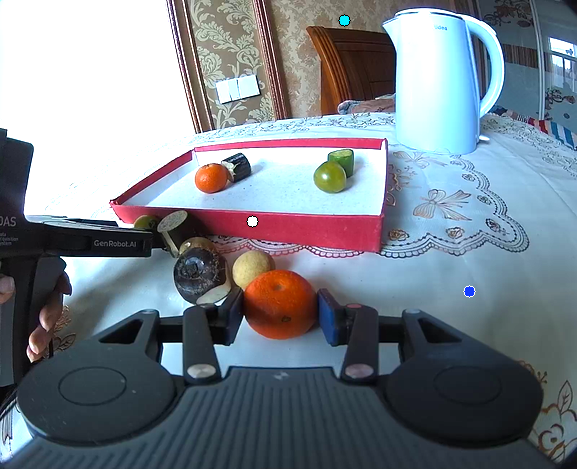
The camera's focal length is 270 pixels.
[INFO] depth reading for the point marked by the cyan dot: 1109 mm
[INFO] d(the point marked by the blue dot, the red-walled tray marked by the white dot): 176 mm
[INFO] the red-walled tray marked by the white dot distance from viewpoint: 223 mm
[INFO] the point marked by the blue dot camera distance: 146 mm
